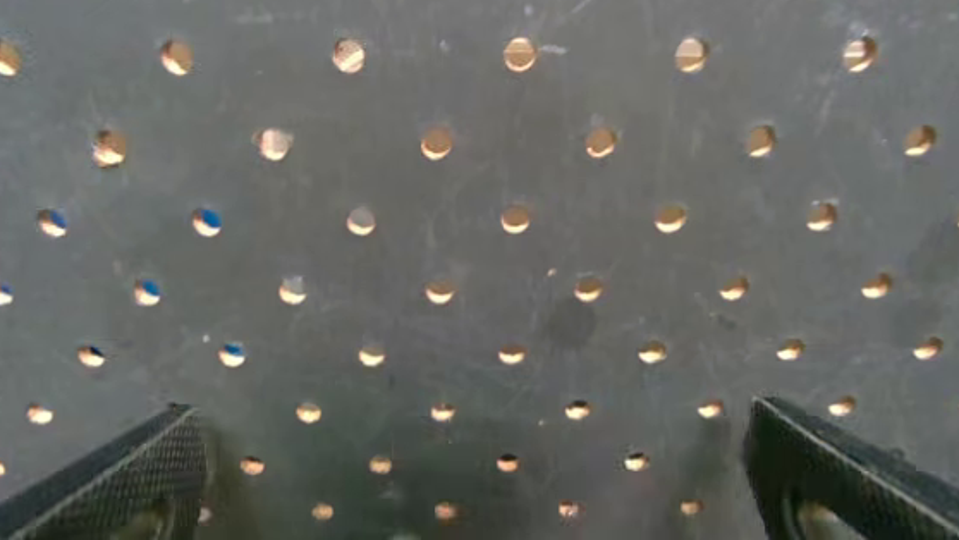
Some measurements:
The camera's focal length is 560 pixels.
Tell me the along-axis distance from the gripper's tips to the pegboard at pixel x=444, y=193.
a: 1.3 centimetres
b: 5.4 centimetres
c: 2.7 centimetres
a
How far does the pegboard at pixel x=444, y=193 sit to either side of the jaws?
0.4 centimetres left
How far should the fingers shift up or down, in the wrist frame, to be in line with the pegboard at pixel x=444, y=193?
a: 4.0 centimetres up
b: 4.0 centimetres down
a
